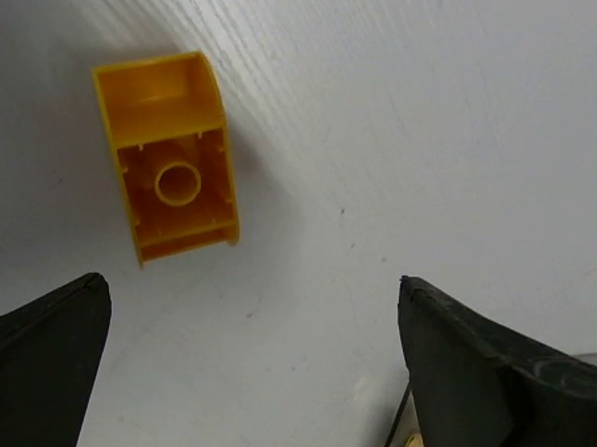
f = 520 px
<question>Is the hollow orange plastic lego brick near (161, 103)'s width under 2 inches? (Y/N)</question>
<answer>Y</answer>
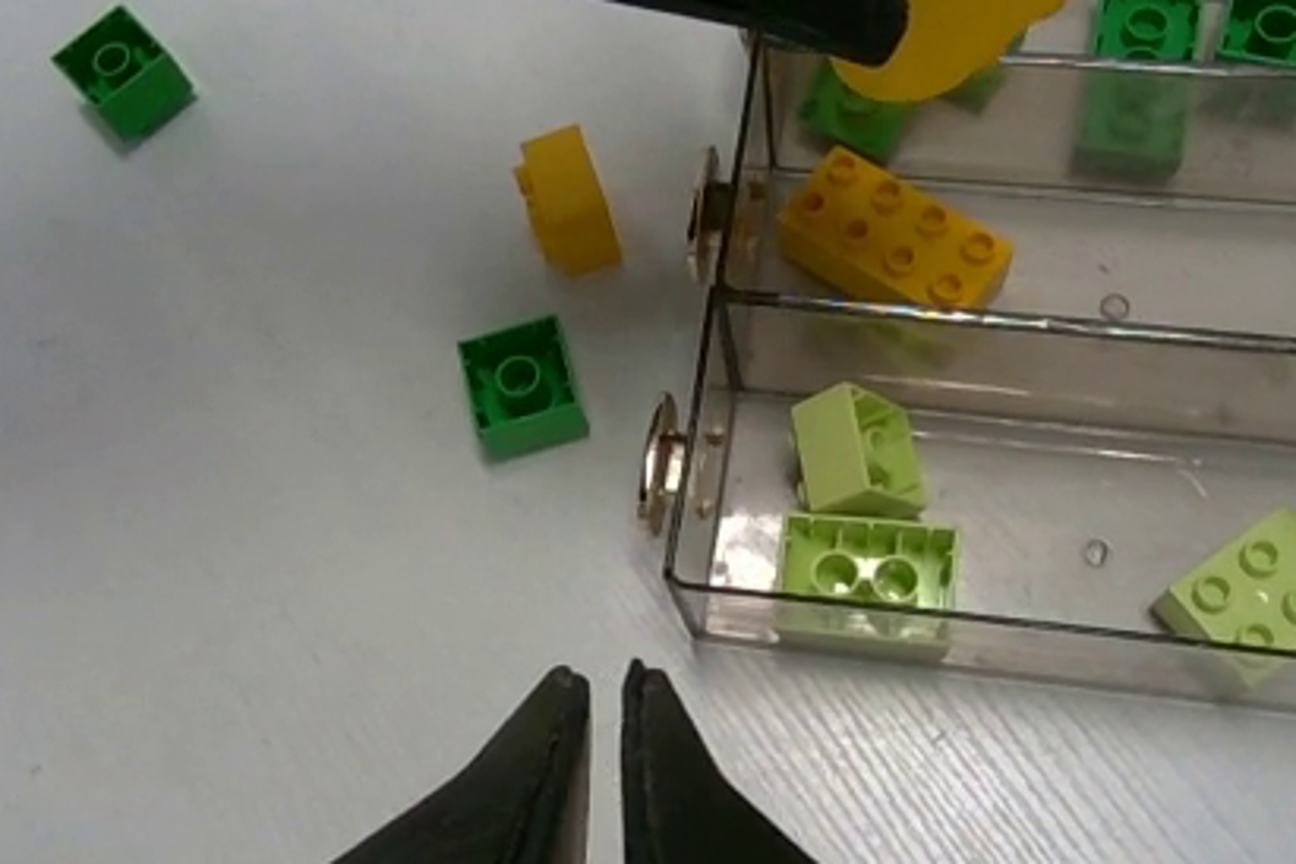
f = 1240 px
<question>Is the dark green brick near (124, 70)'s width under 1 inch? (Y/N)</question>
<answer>N</answer>
